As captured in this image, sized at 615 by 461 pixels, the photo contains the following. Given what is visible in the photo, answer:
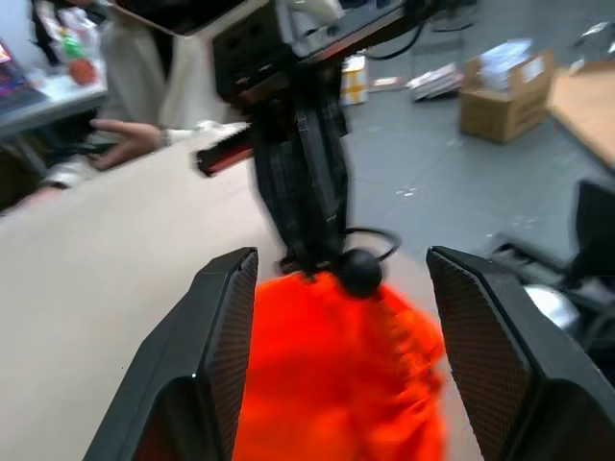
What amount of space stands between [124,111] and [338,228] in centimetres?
93.1

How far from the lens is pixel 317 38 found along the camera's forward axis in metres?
0.15

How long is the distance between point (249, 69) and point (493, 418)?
0.14 meters

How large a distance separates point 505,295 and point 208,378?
0.06m

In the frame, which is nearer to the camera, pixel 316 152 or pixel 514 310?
pixel 514 310

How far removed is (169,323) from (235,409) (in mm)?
22

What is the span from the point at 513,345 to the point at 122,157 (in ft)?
2.52

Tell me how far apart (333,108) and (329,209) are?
0.04 metres

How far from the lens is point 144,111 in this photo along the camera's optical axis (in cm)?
88.3

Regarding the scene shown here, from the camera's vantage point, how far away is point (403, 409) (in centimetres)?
19.1

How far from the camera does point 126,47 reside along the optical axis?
83.8 cm

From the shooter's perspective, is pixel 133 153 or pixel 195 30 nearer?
pixel 195 30

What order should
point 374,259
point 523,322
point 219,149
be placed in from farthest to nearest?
point 219,149
point 374,259
point 523,322

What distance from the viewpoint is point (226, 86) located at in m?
0.15

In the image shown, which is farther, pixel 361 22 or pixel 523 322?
pixel 361 22

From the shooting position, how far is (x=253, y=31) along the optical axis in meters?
0.15

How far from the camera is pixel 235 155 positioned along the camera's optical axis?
0.603ft

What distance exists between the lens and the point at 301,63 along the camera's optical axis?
14.2 cm

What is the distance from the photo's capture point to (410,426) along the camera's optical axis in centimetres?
18.7

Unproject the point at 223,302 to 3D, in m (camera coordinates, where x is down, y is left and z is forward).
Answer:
(0.013, 0.016, 0.072)

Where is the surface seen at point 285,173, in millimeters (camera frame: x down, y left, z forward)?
(-22, 9, 146)

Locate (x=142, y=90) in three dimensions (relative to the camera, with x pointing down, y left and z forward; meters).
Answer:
(-0.323, 0.381, 0.867)

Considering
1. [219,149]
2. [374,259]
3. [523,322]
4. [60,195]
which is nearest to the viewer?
[523,322]
